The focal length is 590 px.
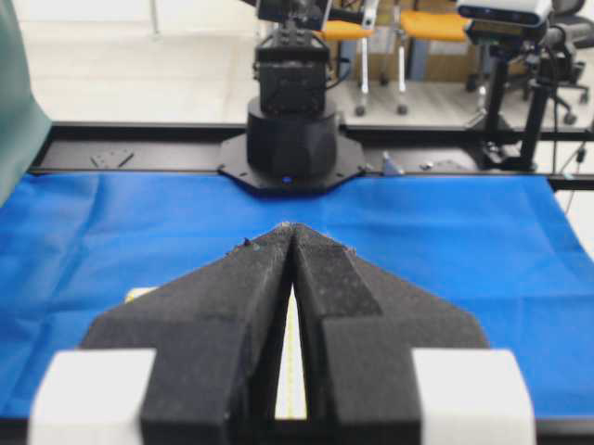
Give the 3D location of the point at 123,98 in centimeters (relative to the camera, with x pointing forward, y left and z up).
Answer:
(349.9, 96.4, 71.4)

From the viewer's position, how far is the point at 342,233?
698 millimetres

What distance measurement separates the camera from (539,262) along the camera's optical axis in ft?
2.091

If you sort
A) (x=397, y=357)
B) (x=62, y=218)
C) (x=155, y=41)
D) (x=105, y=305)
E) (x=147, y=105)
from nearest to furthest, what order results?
(x=397, y=357), (x=105, y=305), (x=62, y=218), (x=147, y=105), (x=155, y=41)

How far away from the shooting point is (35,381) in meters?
0.499

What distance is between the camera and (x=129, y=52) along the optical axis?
14.136 ft

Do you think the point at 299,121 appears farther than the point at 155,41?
No

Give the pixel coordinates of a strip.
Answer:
(290,371)

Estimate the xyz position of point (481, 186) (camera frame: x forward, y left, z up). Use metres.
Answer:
(0.779, -0.257, 0.042)

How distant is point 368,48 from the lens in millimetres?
3586

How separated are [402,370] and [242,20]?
4824 millimetres

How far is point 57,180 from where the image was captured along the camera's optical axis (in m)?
0.794

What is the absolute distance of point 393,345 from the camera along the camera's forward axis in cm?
7.6

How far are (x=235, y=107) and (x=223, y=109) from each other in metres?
0.077

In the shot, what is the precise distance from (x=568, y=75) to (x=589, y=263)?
0.287 meters

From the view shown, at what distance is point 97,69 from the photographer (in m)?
3.972

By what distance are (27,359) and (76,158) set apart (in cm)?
42.5

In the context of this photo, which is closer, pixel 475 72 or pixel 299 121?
pixel 299 121
